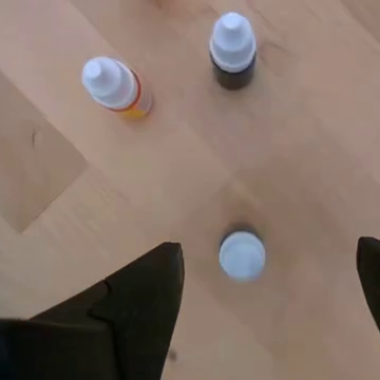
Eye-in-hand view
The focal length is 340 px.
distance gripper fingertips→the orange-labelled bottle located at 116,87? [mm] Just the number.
79
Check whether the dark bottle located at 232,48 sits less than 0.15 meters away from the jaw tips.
Yes
